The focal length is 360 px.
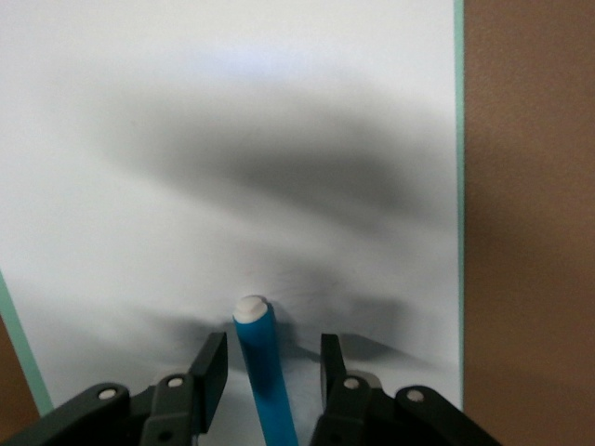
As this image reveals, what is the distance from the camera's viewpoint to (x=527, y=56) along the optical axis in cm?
12.9

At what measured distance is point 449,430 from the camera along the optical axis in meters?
0.094

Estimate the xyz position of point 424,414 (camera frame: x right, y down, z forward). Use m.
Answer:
(0.035, 0.053, 0.100)

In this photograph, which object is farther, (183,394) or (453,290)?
(453,290)

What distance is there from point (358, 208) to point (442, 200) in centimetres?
3.3

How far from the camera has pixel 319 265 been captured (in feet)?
0.511

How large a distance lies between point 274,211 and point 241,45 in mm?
65

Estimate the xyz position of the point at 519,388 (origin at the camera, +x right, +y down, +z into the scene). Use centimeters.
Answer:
(10.3, 7.7, 16.7)

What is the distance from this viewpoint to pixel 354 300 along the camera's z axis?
0.159 meters

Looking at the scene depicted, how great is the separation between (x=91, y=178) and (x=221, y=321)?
0.085m

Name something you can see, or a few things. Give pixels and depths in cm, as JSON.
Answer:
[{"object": "blue marker", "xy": [262, 373], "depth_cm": 15.7}]

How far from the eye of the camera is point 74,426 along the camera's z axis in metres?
0.096

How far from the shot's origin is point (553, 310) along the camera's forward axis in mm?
155

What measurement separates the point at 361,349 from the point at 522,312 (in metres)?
0.073

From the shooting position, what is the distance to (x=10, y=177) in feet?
0.513

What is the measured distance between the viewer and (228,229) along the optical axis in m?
0.155

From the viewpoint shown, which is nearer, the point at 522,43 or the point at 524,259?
the point at 522,43

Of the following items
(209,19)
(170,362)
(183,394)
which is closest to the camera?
(183,394)
